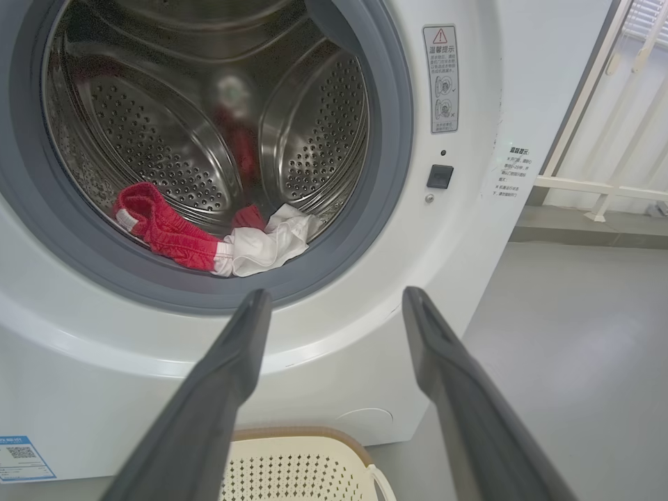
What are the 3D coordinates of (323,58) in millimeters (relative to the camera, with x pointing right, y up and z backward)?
(-16, 310, -560)

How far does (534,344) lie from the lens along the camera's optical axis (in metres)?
0.850

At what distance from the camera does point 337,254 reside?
1.135 ft

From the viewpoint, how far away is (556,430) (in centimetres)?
63.4

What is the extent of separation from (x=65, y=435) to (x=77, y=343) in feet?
0.476

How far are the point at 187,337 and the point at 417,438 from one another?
44.5cm

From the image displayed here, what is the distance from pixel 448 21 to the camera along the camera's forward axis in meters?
0.259

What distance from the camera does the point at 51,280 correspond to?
296 mm

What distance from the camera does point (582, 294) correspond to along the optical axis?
43.44 inches

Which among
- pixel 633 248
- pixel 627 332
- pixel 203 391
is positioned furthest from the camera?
pixel 633 248

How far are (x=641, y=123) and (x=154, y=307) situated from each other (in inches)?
76.64

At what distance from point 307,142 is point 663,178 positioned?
75.59 inches

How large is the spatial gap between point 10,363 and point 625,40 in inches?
76.00

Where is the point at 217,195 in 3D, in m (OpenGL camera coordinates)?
(-0.218, 0.103, -0.645)

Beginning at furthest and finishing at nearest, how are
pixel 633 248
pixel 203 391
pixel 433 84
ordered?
pixel 633 248 > pixel 433 84 > pixel 203 391

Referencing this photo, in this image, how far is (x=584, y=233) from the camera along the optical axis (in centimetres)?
145.9

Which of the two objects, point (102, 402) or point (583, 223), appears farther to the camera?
point (583, 223)

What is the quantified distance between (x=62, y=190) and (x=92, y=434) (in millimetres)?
284

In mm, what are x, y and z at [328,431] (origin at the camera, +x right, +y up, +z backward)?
(-7, -229, -418)

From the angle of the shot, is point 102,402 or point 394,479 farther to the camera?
point 394,479

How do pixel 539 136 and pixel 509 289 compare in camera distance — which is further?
pixel 509 289

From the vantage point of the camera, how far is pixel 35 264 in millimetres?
287

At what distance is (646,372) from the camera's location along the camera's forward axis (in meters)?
0.811
